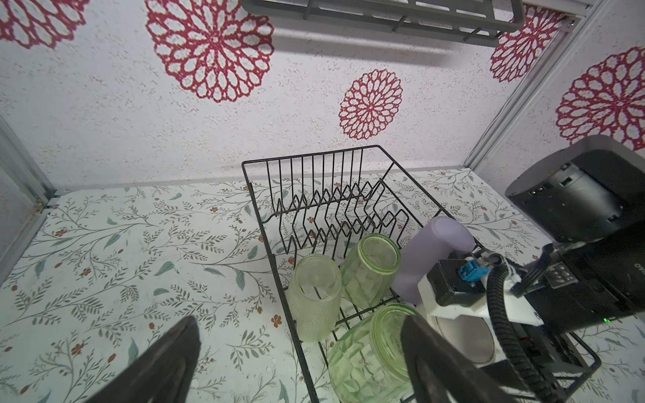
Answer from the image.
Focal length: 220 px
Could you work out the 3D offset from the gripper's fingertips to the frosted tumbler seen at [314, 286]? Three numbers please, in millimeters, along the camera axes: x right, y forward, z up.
(13, 163, -41)

